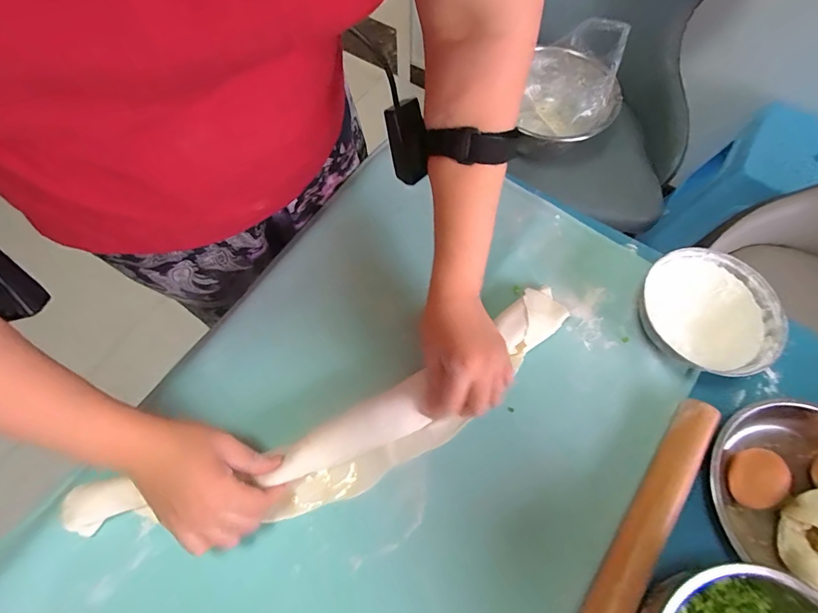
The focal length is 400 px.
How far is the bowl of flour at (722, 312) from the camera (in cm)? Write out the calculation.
Edge pixels: (638, 314), (785, 314)
Real size ~ 16.1 cm
Size in the image = 785 - 638 = 147 px
Depth = focal length * real size / size in the image = 400 * 16.1 / 147 = 43.8 cm
